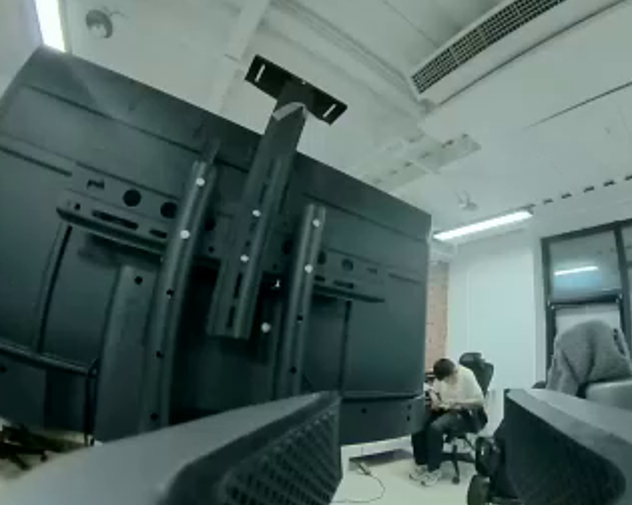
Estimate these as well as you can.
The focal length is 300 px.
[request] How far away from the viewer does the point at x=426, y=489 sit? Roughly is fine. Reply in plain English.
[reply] In this image, the depth of the point at x=426, y=489 is roughly 80 in.
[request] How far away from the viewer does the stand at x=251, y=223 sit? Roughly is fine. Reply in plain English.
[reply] In this image, the depth of the stand at x=251, y=223 is roughly 24 in.
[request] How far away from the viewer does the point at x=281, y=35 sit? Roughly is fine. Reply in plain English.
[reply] In this image, the depth of the point at x=281, y=35 is roughly 67 in.
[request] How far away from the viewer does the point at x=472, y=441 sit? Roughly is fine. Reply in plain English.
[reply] In this image, the depth of the point at x=472, y=441 is roughly 98 in.
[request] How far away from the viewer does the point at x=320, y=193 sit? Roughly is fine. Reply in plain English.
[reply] In this image, the depth of the point at x=320, y=193 is roughly 31 in.
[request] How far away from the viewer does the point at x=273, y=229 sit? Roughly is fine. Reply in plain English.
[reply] In this image, the depth of the point at x=273, y=229 is roughly 25 in.
